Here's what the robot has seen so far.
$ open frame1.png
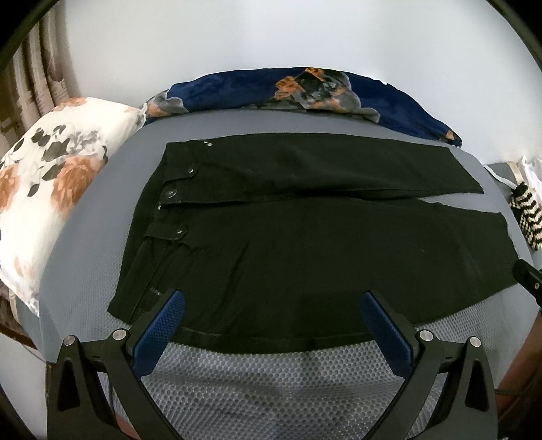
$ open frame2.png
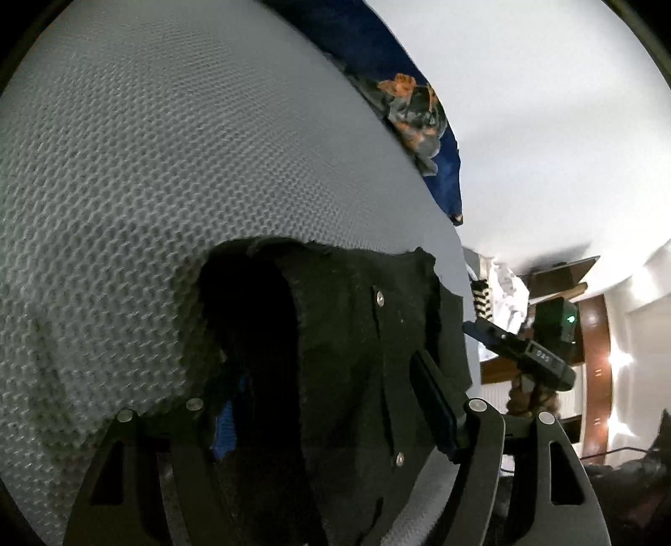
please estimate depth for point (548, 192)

Along the camera's viewing axis, point (548, 192) is 70.0 centimetres out.

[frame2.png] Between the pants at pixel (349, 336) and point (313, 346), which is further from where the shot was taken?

Of point (313, 346) and the pants at pixel (349, 336), the one sitting further away is the pants at pixel (349, 336).

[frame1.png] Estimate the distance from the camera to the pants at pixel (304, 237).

The depth at the pants at pixel (304, 237) is 25.1 centimetres.

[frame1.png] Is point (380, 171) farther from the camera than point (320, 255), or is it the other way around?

For point (380, 171) versus point (320, 255), the deeper object is point (380, 171).

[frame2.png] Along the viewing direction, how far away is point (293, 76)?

In camera coordinates, point (293, 76) has a depth of 20.2 centimetres.

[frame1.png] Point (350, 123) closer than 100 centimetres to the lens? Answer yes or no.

Yes.

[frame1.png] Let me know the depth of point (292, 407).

Seen from the camera, point (292, 407) lies at a depth of 14.3 centimetres.

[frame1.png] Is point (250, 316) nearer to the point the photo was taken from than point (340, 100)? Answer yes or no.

Yes.

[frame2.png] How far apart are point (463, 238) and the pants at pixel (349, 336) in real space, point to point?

Straight-line distance, point (463, 238) to the pants at pixel (349, 336): 115.5 centimetres.

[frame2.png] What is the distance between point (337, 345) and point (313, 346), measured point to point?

Straight-line distance, point (337, 345) to point (313, 346): 1.7 centimetres.

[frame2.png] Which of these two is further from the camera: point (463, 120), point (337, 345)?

For point (463, 120) versus point (337, 345), the deeper object is point (463, 120).

